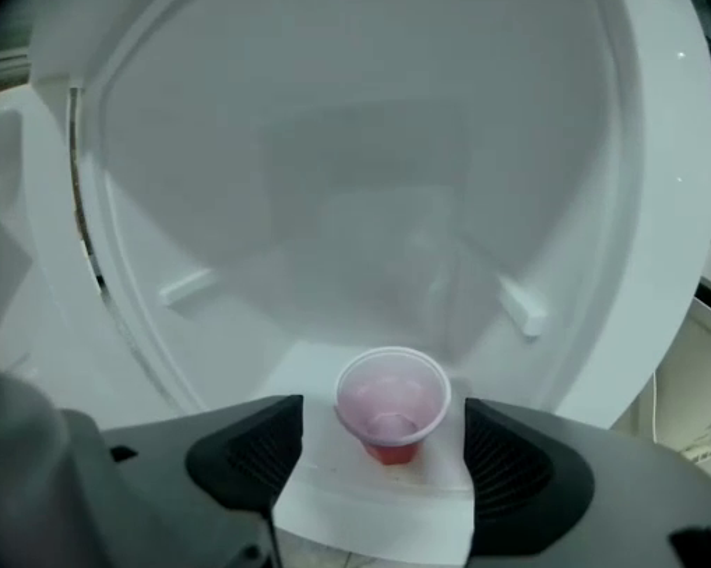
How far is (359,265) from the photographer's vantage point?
0.20m

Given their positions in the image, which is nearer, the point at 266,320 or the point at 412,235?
the point at 412,235

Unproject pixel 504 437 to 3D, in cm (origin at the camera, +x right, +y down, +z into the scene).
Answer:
(4.3, 4.6, 4.4)

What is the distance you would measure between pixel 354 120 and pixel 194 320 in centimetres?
20.3

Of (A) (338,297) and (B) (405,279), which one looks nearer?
(B) (405,279)

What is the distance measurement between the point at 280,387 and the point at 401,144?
25.8 centimetres

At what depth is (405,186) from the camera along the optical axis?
16.0 centimetres

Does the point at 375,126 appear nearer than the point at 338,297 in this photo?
Yes

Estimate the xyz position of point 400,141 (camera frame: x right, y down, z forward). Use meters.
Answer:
(0.032, -0.113, 0.149)

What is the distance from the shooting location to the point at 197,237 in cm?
14.8

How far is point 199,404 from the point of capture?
0.14 m

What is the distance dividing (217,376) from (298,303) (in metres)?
0.11

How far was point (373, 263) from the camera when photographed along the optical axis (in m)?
0.20

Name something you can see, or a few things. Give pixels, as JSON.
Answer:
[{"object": "pink plastic cup", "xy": [393, 410]}]

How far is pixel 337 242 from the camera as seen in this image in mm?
199

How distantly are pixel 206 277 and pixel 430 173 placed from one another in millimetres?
196

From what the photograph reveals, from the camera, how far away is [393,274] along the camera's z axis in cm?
19.3

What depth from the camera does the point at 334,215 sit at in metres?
0.19
